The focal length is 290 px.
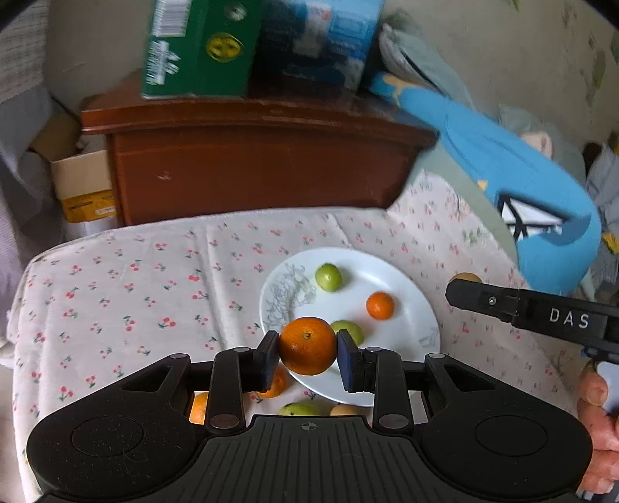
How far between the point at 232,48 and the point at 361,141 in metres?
0.22

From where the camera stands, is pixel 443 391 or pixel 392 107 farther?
pixel 392 107

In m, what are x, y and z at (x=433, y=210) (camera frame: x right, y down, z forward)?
(0.198, -0.092, 0.428)

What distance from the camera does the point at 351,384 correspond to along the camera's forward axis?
0.10m

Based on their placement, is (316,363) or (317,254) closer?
(316,363)

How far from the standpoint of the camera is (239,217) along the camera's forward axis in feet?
1.28

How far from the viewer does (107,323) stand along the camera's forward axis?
23.8 cm

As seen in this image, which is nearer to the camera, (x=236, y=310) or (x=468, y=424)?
(x=468, y=424)

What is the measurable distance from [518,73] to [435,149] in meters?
0.92

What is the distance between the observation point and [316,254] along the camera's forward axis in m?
0.36

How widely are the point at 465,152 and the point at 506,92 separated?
2.818 feet

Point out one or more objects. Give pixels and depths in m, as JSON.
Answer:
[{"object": "white plate", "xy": [410, 298], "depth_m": 0.347}, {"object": "worktop", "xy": [116, 294], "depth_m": 0.263}]

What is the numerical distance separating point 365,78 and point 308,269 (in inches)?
19.29

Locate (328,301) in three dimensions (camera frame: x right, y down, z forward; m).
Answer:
(0.020, 0.038, 0.324)

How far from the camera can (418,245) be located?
1.474 feet

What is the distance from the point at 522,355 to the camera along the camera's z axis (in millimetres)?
312

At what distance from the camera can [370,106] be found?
395mm

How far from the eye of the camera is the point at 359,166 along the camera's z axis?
41.5 centimetres
